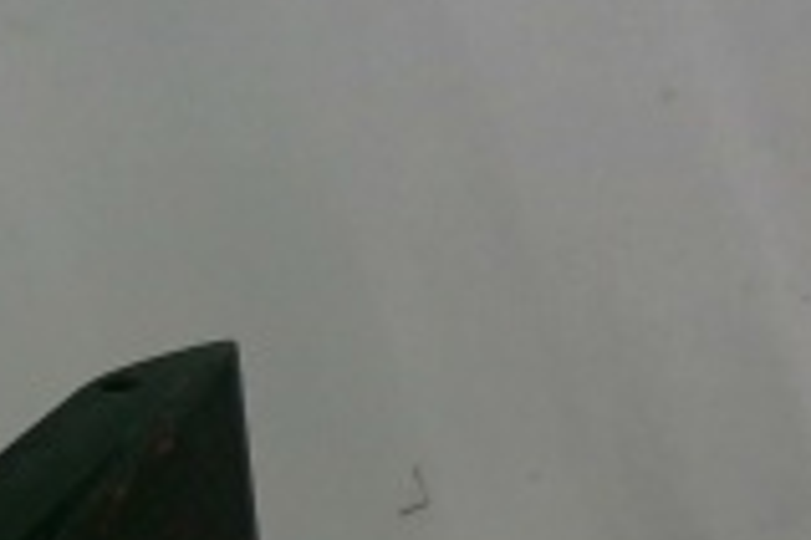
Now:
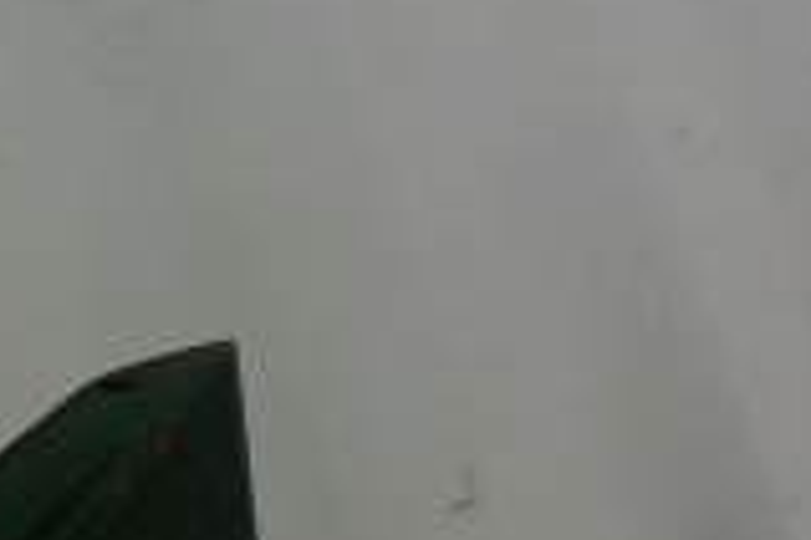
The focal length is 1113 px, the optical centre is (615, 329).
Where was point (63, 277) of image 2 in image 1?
out of view
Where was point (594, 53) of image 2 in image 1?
[571, 5]
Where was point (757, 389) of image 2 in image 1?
[745, 388]
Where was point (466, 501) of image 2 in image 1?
[419, 505]
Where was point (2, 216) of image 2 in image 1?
out of view
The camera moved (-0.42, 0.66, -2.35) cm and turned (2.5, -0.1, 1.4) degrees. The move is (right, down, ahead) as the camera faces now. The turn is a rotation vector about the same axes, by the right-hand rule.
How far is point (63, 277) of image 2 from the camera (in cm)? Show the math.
Match in image 1: out of view, so can't triangulate
Estimated depth ≈ 21.9 cm
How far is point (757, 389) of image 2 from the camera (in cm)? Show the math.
Match in image 1: (745, 388)
Lens distortion: small
Without the rotation = (745, 388) rotated by (-2.5, 0.1, -1.4) degrees = (749, 434)
Shift in y = 434 − 389 = 45 px
Pixels from centre = 434 − 329 = 105 px
Depth = (focal length × move down − pixels from centre × move ahead) / shift = (1113 × 0.66 − 105 × (-2.35)) / 45 = (734.58 − (-246.75)) / 45 = 981.33 / 45 = 21.8 cm
